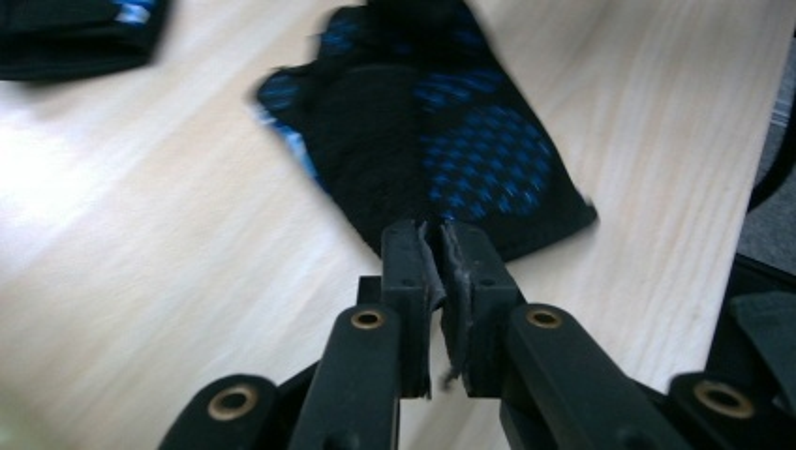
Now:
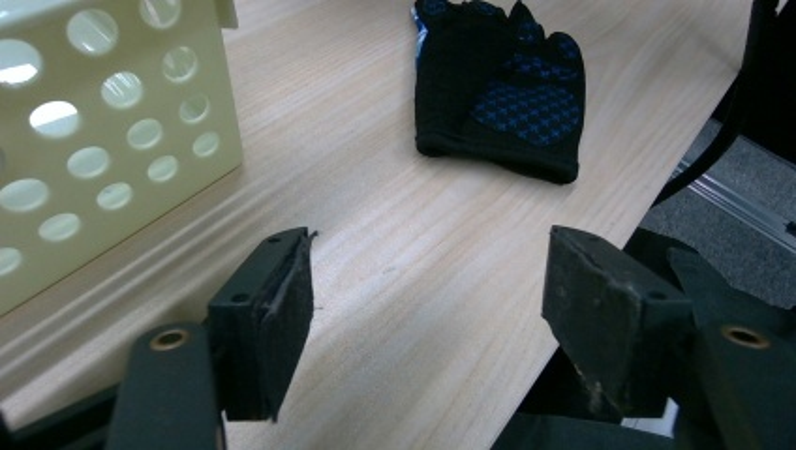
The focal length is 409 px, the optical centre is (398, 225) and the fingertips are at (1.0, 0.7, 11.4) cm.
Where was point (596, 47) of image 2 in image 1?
[574, 73]
